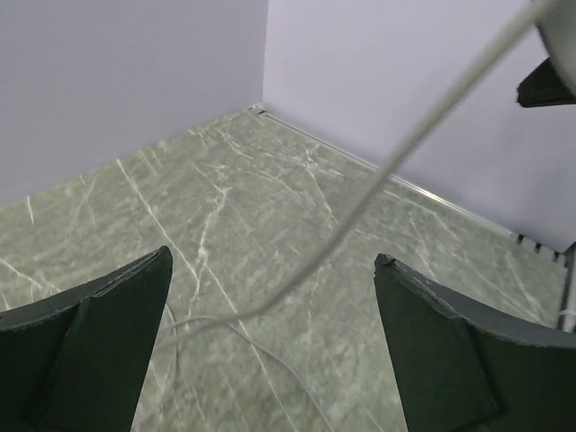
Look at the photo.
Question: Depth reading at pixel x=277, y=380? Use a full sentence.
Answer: From where the picture was taken, pixel x=277, y=380 is about 37.6 cm away.

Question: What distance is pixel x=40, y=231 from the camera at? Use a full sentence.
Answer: Pixel x=40, y=231 has a depth from the camera of 48.4 cm.

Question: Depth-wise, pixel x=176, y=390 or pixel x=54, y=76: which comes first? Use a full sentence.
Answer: Comparing pixel x=176, y=390 with pixel x=54, y=76, the nearer to the camera is pixel x=176, y=390.

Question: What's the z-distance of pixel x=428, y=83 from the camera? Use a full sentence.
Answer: Measured from the camera, pixel x=428, y=83 is 62.3 cm away.

